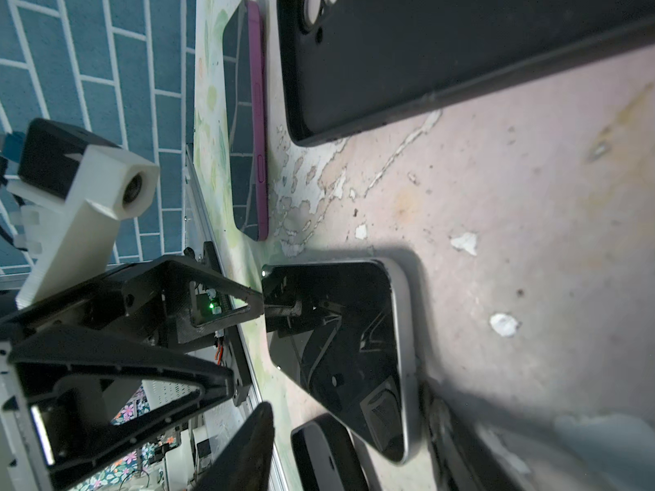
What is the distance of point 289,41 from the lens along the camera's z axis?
144mm

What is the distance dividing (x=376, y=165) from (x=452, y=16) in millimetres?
47

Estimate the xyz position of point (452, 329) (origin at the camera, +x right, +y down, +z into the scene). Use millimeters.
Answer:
(40, 25, 85)

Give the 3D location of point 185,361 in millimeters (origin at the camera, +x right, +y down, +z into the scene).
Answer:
(-67, 52, 134)

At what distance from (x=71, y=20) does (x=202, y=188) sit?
219 millimetres

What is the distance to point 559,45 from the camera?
0.180 ft

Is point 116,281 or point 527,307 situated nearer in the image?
point 527,307

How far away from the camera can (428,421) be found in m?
0.084

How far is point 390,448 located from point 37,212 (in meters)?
0.175

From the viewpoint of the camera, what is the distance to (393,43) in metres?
0.092

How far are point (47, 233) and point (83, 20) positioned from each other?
381 mm

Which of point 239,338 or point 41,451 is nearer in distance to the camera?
point 41,451

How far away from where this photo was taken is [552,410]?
0.204ft

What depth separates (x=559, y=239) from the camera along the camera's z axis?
0.196ft

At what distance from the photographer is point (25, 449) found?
0.105 m

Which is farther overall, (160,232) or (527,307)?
(160,232)

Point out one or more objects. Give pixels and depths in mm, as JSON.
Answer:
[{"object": "purple-rimmed phone", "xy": [251, 127], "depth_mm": 198}]

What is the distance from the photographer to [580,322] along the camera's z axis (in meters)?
0.057
